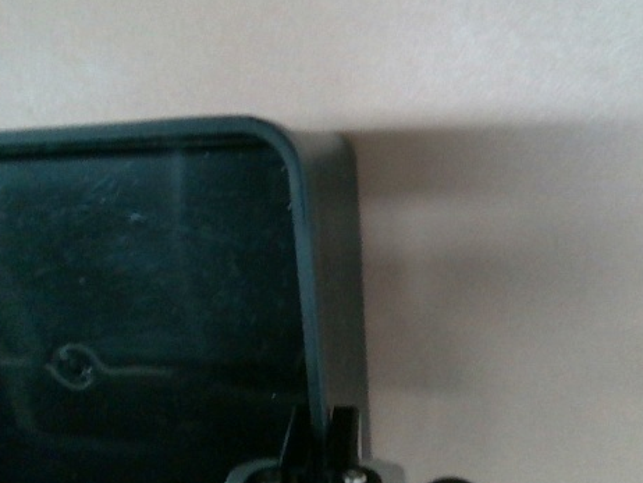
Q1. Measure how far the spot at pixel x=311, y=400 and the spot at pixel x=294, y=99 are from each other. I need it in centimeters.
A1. 12.9 cm

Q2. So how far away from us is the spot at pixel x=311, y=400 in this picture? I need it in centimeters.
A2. 13.9 cm

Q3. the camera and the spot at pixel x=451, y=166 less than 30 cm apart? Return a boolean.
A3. true

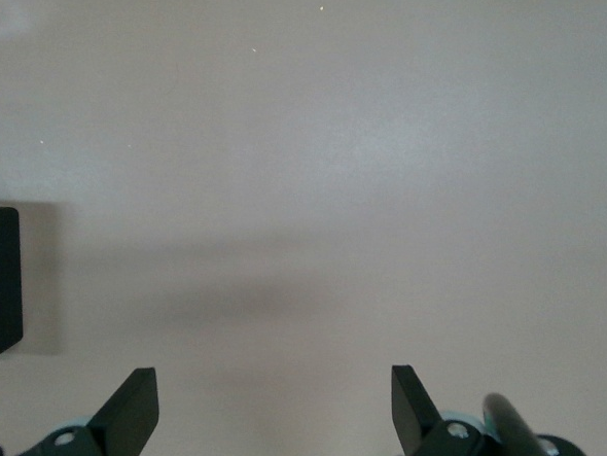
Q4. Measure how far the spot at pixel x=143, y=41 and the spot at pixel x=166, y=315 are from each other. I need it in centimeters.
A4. 42.1 cm

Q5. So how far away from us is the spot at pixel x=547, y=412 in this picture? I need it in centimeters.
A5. 62.8 cm

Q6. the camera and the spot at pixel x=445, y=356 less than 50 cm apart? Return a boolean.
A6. false

